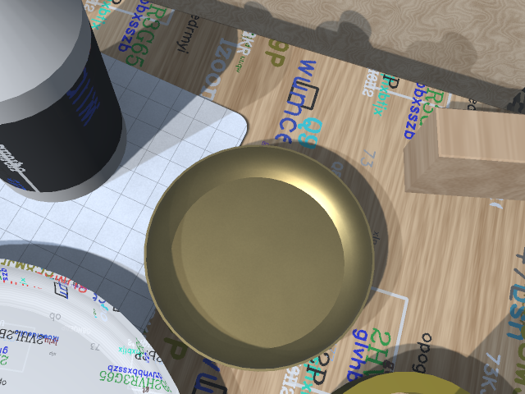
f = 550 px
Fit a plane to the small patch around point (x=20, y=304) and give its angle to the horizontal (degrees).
30°

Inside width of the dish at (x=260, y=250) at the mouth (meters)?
0.100 m

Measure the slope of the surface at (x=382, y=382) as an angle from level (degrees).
0°

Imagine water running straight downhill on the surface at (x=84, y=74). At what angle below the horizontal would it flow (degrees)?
90°

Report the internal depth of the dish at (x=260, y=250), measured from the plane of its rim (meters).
0.017 m

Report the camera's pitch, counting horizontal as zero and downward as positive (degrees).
71°

